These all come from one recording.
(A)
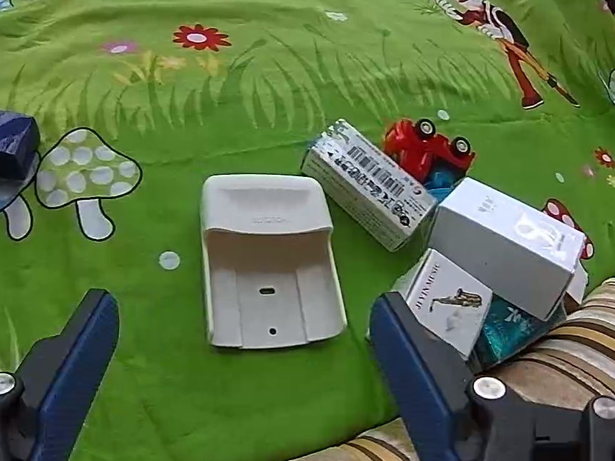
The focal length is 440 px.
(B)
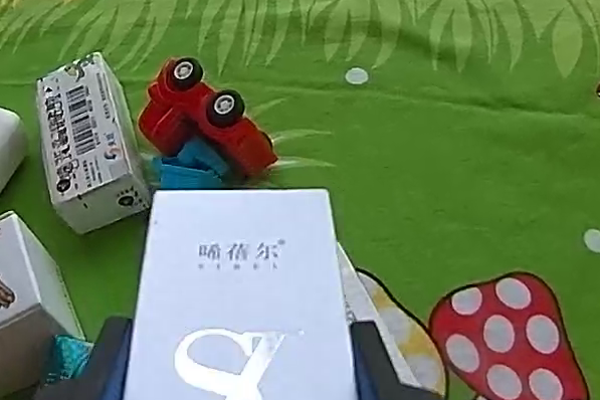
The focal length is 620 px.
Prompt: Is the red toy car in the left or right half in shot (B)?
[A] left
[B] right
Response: A

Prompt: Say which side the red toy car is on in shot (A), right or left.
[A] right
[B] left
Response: A

